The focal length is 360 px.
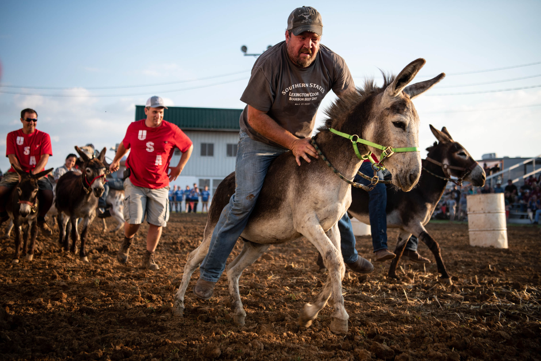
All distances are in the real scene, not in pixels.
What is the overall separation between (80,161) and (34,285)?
165 inches

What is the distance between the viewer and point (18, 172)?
23.7ft

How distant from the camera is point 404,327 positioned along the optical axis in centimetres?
371

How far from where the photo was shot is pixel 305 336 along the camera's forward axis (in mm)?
3270

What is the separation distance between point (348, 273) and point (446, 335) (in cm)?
288

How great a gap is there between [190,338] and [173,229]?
34.9 ft

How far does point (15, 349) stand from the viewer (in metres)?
2.84

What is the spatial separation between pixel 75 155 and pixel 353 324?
12.0m

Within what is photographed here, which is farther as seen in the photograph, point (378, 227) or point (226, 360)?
point (378, 227)

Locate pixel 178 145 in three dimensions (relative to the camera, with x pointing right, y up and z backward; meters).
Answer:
(-1.69, 0.64, -6.67)

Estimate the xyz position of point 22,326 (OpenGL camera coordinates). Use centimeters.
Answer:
(-232, -137, -341)

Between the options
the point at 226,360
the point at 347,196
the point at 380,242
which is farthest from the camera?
the point at 380,242

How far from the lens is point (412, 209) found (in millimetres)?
6594

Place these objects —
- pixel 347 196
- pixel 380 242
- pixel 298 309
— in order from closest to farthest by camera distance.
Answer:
1. pixel 347 196
2. pixel 298 309
3. pixel 380 242

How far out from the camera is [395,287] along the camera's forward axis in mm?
5500

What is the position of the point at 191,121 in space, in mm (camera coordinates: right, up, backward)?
(-7496, 5640, -34500)

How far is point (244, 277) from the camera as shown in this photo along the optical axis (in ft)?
19.5

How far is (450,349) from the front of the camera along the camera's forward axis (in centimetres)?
317

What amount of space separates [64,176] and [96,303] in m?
6.58

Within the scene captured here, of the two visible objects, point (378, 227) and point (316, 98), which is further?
point (378, 227)

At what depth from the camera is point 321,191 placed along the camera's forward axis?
3188 mm

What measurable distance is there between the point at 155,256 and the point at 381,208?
16.4 feet

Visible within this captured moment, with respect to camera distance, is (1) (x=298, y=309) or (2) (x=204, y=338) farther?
(1) (x=298, y=309)
